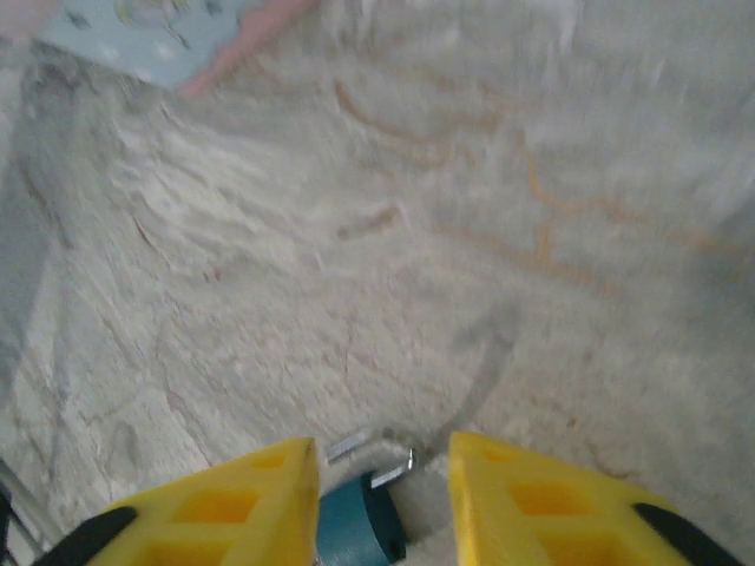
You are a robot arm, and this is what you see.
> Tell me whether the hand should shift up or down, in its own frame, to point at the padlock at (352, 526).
down
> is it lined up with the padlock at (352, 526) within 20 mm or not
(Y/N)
N
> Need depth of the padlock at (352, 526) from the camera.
123 mm
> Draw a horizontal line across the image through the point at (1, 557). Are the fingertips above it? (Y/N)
Y
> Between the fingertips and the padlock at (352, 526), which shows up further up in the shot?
the fingertips
